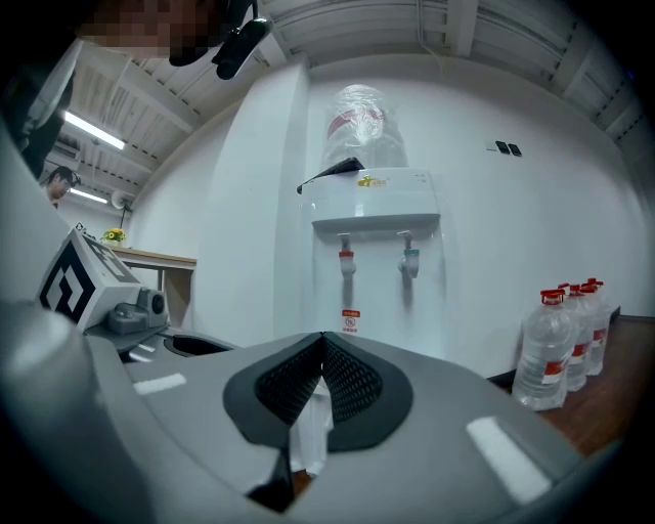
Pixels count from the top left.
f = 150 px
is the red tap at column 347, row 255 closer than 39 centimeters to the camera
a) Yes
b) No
a
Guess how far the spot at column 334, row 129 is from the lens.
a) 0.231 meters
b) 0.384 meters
b
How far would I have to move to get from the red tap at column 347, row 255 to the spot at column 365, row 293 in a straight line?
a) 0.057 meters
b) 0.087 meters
b
